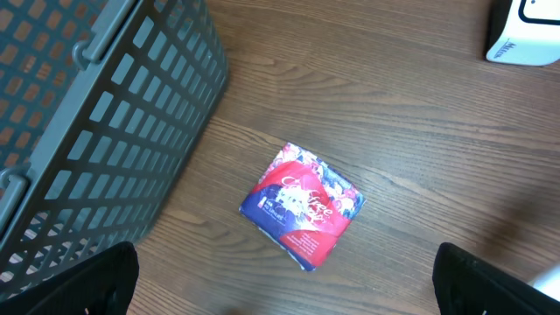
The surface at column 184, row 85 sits 33.3cm from the camera.
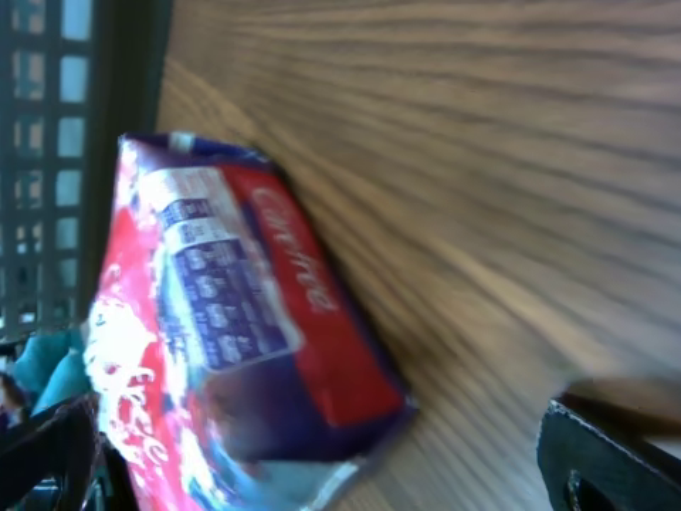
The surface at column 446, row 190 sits 12.2cm from the camera.
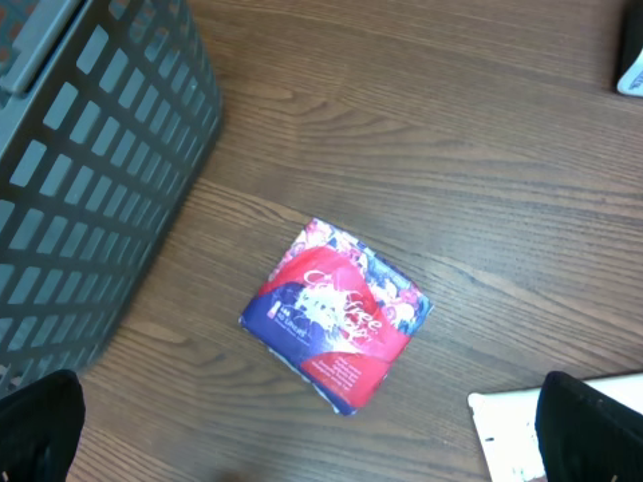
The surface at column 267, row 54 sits 48.4cm from the camera.
